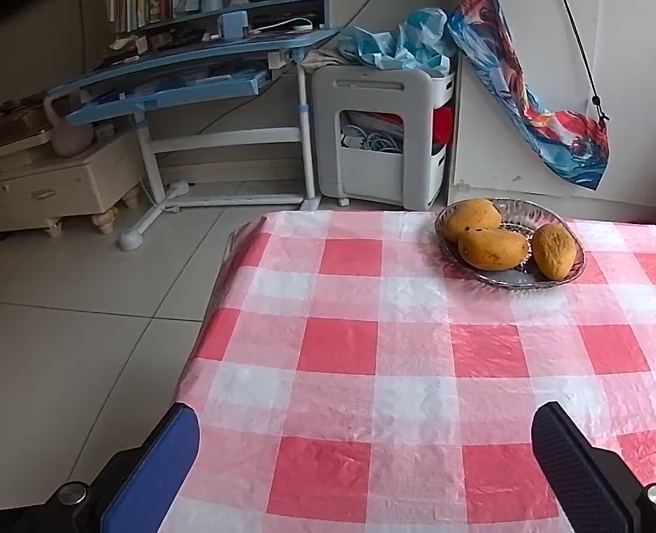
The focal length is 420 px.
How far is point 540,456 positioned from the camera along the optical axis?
0.318 feet

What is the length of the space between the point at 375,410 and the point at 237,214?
1.211 meters

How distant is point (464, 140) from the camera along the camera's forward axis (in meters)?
1.143

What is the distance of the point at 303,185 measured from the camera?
1.475 metres

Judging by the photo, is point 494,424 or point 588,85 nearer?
point 494,424

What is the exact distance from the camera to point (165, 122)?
1432mm

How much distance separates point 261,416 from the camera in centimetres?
25.8

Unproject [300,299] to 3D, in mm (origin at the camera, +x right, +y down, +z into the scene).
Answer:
(-23, 27, 350)

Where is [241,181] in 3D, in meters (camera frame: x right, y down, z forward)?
(-0.339, -0.331, 1.568)

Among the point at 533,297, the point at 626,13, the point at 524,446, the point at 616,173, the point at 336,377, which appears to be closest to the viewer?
the point at 524,446

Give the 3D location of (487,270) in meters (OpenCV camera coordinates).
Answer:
(0.145, 0.002, 0.359)

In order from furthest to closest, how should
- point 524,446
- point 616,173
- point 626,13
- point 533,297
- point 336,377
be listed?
point 616,173
point 626,13
point 533,297
point 336,377
point 524,446

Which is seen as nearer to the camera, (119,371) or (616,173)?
(119,371)

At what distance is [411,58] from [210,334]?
943 millimetres

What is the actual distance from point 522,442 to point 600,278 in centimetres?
21.2

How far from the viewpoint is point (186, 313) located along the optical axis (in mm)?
1012

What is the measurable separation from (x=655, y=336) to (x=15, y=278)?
5.694ft

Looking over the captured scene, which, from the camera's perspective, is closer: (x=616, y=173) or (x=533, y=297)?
(x=533, y=297)

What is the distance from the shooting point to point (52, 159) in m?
1.234

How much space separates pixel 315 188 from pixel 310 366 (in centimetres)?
110.2

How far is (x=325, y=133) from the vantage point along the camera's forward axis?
1198mm

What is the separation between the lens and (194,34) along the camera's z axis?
1.207 m

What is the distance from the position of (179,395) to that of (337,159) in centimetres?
105.6
